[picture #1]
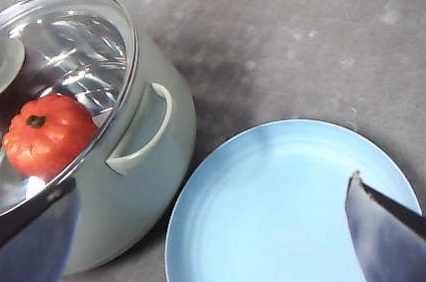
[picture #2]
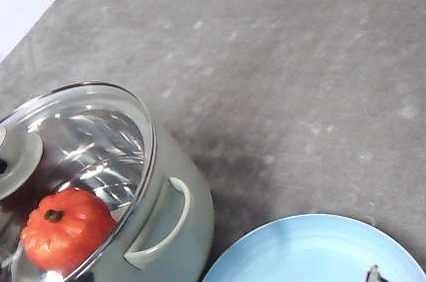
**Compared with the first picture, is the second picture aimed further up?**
yes

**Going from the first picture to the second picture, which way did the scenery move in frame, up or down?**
down

